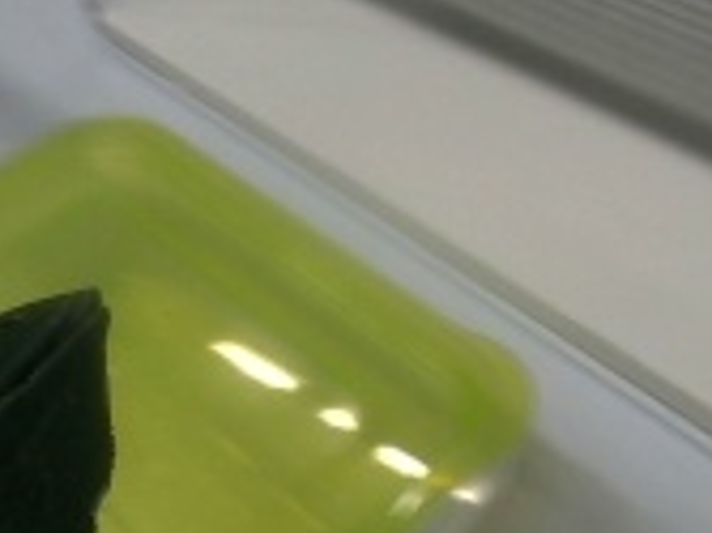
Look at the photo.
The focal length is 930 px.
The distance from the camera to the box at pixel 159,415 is 9.7 inches.
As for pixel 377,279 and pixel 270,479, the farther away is pixel 377,279.
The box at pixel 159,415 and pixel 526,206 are 4.7 inches apart.
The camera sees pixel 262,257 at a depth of 11.0 inches.
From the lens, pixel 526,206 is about 10.7 inches away.
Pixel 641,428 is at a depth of 9.2 inches.
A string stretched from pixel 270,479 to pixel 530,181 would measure 4.6 inches.
